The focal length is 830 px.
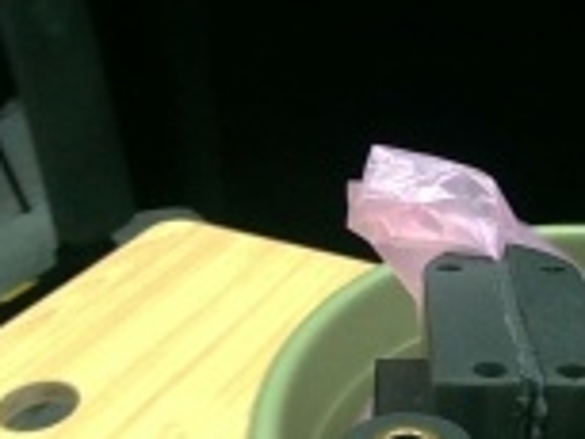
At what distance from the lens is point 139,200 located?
177.5 centimetres

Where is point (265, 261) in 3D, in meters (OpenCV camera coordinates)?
(-0.019, 0.035, 0.684)

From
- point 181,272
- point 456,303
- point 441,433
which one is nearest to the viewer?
point 441,433

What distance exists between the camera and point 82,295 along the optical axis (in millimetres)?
650

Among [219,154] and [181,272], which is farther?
[219,154]

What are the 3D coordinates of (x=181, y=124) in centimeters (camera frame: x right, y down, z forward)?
(-19.7, -17.4, 162.7)

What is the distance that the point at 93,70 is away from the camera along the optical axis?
159.9cm

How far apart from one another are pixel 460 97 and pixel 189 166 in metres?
0.624

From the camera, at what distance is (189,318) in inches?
24.18

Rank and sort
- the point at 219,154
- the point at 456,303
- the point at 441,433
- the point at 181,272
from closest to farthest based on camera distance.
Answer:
the point at 441,433, the point at 456,303, the point at 181,272, the point at 219,154

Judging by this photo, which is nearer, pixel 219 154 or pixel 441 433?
pixel 441 433

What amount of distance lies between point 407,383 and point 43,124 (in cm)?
159.0

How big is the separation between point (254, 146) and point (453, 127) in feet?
1.386

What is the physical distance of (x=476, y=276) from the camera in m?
0.106

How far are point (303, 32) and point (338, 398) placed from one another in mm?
1170

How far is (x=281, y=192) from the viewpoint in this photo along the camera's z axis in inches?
60.52

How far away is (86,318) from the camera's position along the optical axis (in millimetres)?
622

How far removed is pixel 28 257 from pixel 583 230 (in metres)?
1.859

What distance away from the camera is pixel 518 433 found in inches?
3.12

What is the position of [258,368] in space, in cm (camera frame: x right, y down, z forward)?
(-2.1, 10.0, 55.7)

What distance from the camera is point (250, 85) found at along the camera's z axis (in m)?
1.484

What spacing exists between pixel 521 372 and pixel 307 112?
1.361m
